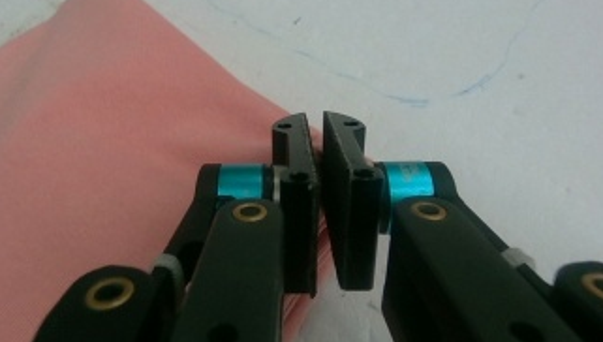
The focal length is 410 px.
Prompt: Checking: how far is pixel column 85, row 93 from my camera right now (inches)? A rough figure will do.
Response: 5 inches

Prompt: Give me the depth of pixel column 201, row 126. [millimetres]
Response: 130 millimetres

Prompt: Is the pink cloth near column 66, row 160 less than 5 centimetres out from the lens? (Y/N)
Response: N

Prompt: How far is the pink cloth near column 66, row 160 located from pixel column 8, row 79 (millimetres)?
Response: 64 millimetres

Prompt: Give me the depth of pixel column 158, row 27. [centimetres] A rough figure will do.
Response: 16 centimetres

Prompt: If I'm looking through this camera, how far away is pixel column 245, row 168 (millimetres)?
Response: 87 millimetres

